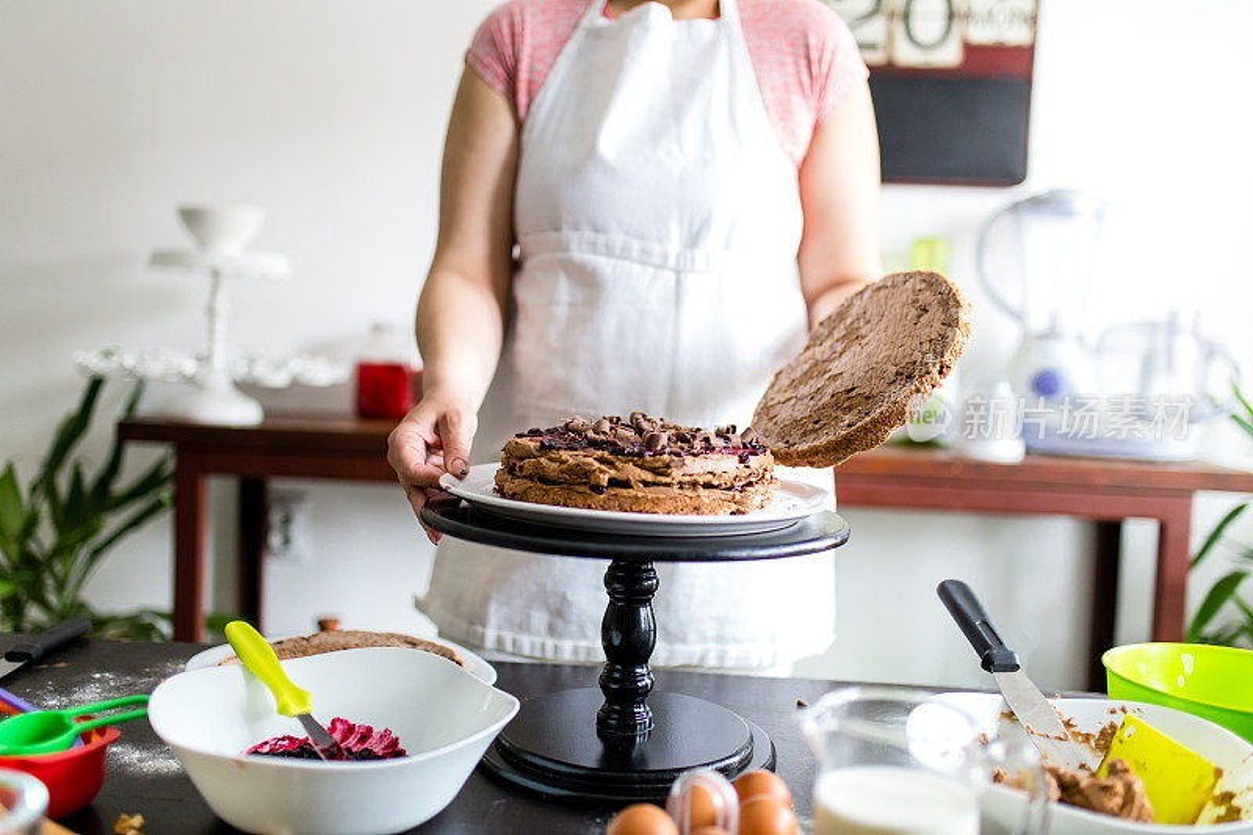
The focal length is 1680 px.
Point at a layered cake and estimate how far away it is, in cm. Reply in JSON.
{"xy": [638, 469], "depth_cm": 130.1}
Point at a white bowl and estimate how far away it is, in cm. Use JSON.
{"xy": [462, 654], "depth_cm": 144.2}
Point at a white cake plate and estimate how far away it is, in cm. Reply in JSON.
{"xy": [638, 524], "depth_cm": 121.4}
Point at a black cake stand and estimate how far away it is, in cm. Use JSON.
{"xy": [624, 697], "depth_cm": 129.5}
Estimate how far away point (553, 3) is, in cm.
185.2
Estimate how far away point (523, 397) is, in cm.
181.9
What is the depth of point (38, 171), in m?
2.941
